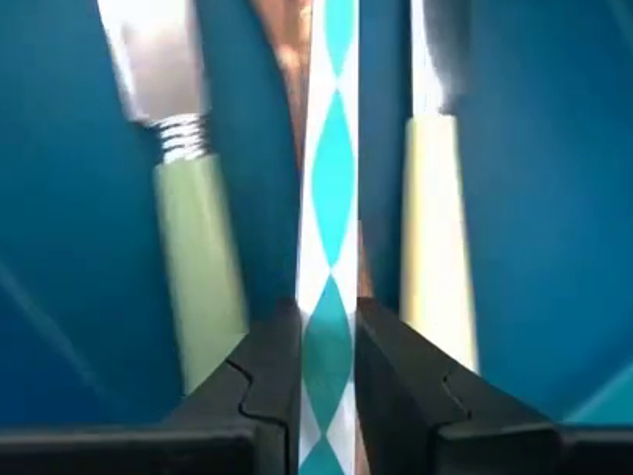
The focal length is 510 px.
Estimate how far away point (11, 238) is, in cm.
11.2
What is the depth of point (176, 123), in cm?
11.4
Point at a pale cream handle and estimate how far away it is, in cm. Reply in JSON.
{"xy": [437, 291], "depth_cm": 12.1}
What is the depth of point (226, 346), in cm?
11.3
